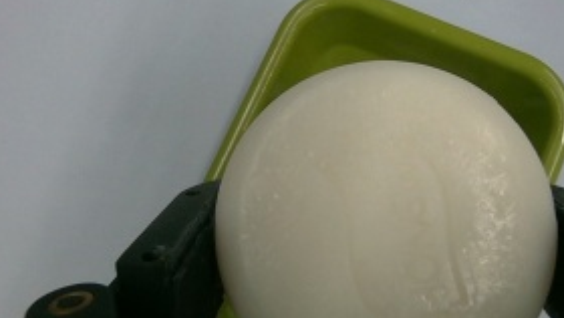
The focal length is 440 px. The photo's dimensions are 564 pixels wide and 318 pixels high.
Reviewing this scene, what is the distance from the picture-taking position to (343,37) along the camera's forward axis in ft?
0.505

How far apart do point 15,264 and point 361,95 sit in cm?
16.3

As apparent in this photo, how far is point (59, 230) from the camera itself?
0.178 m

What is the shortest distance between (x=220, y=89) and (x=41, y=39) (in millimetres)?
79

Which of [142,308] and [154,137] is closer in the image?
[142,308]

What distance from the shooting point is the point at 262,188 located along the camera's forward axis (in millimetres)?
76

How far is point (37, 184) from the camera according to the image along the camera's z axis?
184 mm

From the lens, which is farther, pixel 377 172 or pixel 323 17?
pixel 323 17

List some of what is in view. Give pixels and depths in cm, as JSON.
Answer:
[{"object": "soap", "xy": [385, 232], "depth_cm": 6.9}, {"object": "green dish", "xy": [526, 91], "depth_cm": 12.7}]

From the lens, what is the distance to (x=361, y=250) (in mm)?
69

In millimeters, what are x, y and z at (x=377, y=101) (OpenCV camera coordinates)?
(17, -10, 75)

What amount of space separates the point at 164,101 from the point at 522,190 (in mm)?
144

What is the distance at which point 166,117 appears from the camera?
0.590ft

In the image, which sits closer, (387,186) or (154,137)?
(387,186)

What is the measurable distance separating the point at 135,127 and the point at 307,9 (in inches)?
3.29

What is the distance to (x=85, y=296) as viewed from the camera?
6.9 cm

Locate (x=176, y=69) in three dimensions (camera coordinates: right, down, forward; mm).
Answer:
(-41, -36, 183)

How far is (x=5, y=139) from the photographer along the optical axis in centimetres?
19.0
